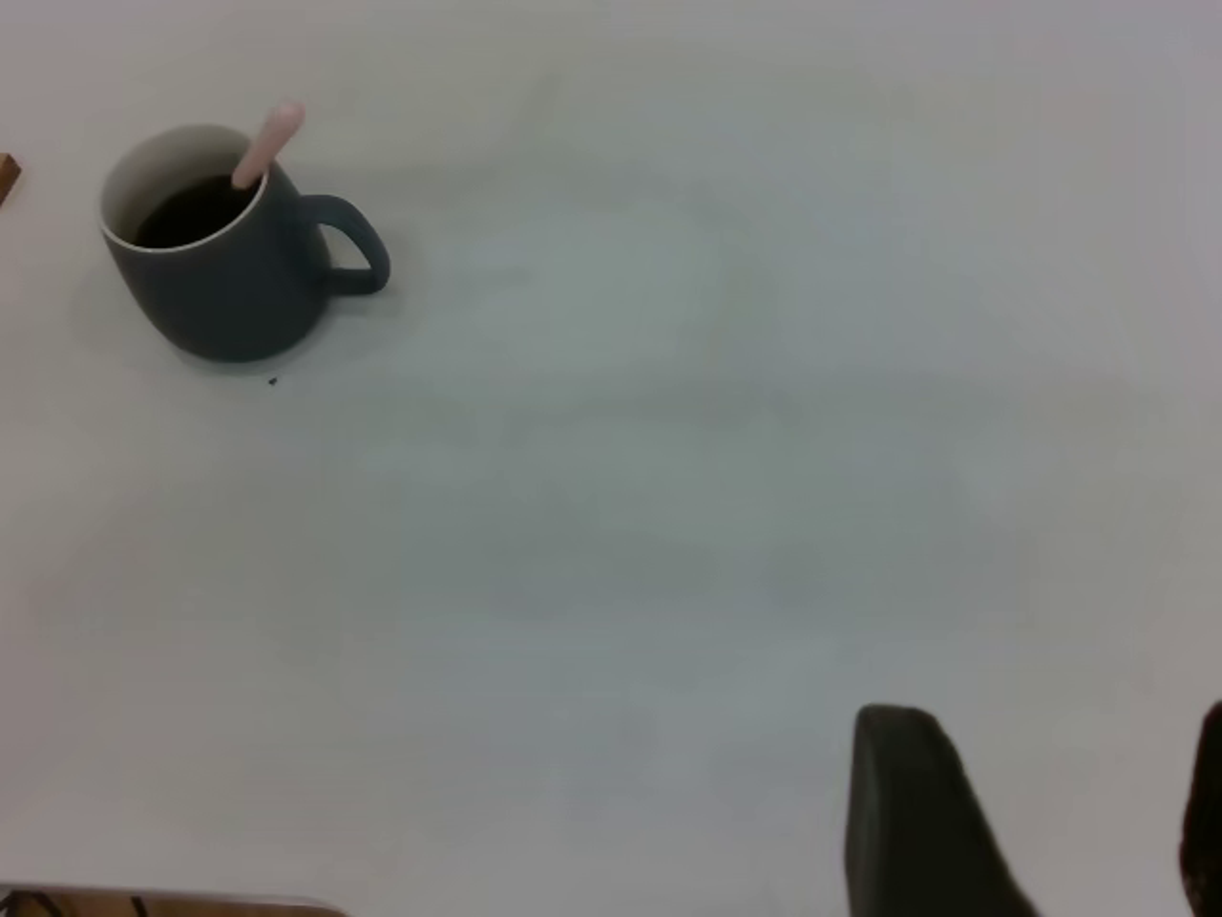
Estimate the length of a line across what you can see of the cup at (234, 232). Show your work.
True size ≈ 9.2 cm
Opposite edges: (134, 297), (296, 193)
Size in the image = √((296 - 134)² + (297 - 193)²) = 193 px
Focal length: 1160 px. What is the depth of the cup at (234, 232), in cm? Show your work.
Depth = focal length × true size / size in the image = 1160 × 9.2 / 193 = 55.3 cm
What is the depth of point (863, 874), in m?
0.092
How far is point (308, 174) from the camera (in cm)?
66.3
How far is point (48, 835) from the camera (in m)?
0.483
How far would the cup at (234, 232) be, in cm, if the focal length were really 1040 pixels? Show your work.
Depth = focal length × true size / size in the image = 1040 × 9.2 / 193 = 49.6 cm
